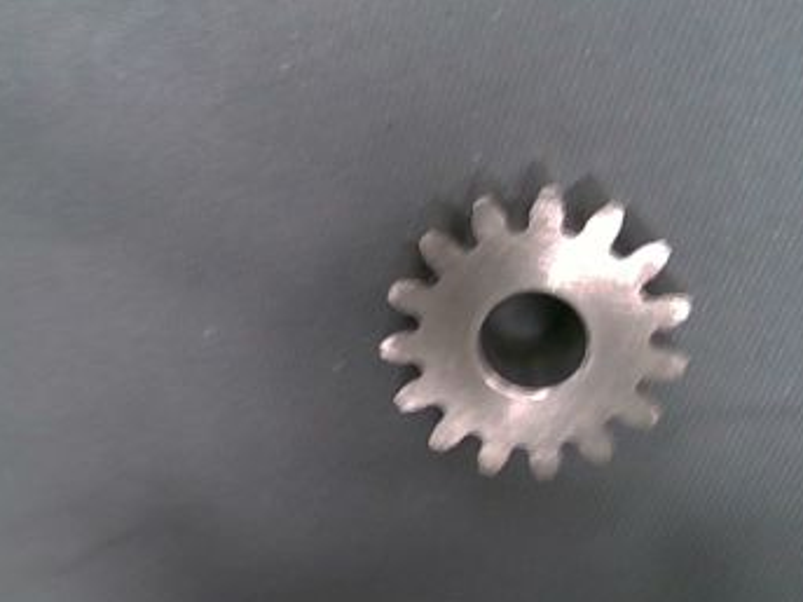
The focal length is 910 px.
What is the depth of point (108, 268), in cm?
15.3
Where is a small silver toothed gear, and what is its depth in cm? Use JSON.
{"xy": [556, 263], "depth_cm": 11.5}
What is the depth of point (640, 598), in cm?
16.2
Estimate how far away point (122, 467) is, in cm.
17.1
